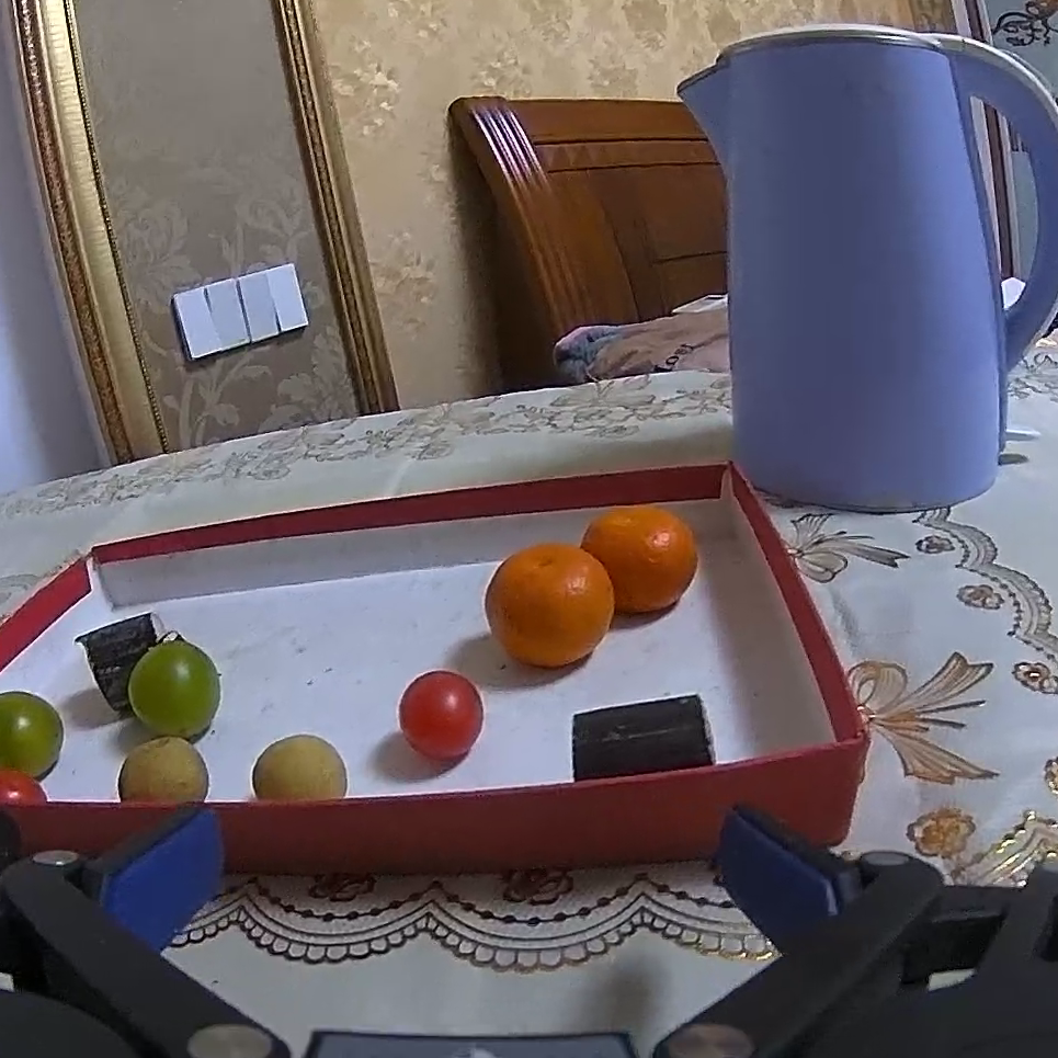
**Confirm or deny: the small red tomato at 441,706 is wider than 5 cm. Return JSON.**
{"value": false}

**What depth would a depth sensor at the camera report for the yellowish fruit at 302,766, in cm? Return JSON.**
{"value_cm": 22.4}

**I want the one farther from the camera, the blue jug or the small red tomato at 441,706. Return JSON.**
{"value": "blue jug"}

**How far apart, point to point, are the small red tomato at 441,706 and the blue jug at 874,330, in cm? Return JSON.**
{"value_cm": 26.4}

